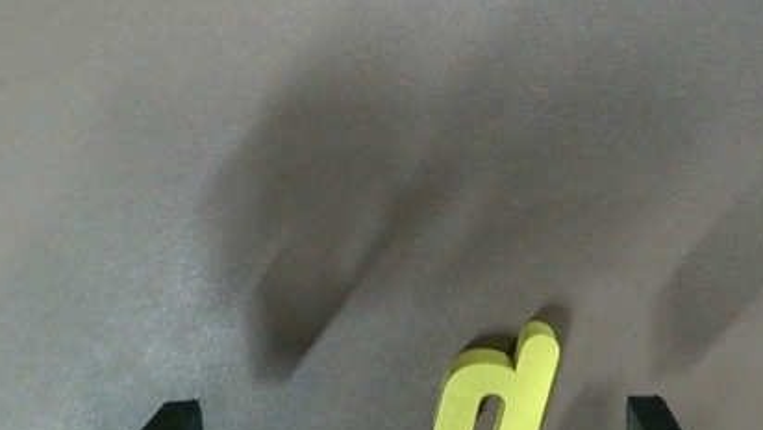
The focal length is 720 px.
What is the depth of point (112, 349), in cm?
16.6
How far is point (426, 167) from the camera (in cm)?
15.7
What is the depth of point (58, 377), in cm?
16.7
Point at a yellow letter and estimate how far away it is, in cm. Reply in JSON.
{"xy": [482, 375], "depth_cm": 15.8}
